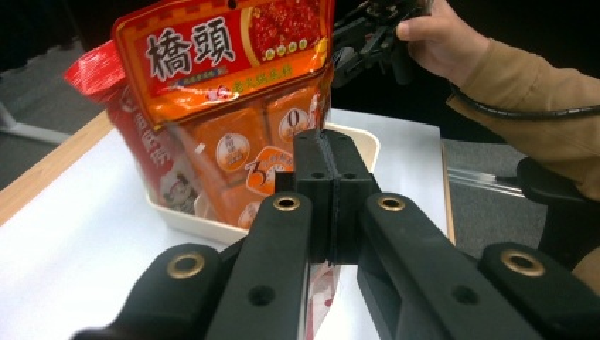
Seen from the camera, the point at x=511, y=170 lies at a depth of 143 centimeters.
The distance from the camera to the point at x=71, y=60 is 203 centimeters.
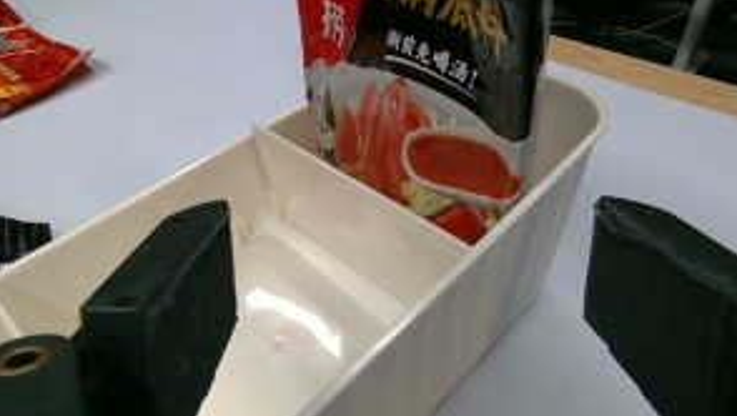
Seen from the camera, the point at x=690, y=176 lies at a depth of 30 centimeters.
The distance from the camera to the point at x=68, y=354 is 6 centimeters.
